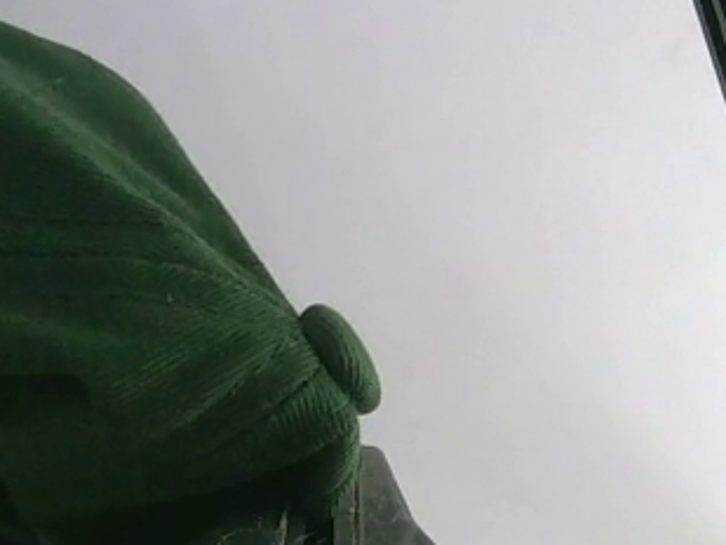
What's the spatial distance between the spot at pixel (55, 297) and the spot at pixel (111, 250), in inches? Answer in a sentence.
The real-world distance between the spot at pixel (55, 297) and the spot at pixel (111, 250) is approximately 0.4in.
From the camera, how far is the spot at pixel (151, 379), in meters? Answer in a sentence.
The spot at pixel (151, 379) sits 0.114m from the camera.
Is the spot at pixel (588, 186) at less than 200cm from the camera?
yes
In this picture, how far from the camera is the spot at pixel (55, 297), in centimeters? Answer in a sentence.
From where the picture was taken, the spot at pixel (55, 297) is about 11.7cm away.
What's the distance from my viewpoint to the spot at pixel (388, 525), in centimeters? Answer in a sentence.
The spot at pixel (388, 525) lies at roughly 9.9cm from the camera.
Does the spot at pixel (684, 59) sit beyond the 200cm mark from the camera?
no
